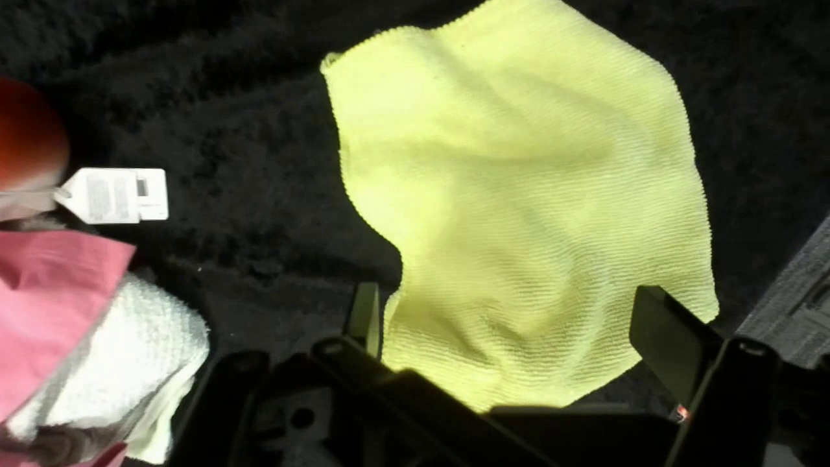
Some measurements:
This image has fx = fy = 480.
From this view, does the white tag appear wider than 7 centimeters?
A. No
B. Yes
A
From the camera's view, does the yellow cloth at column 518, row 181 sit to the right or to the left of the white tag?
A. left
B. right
B
